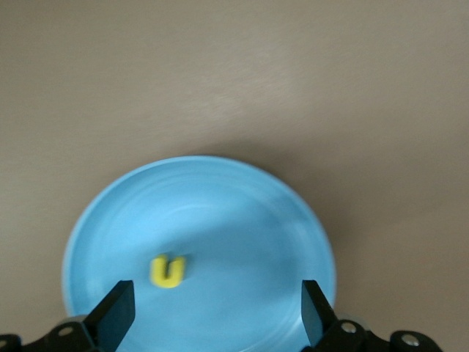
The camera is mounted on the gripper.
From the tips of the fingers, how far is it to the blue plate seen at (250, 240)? Roughly 2.3 inches.
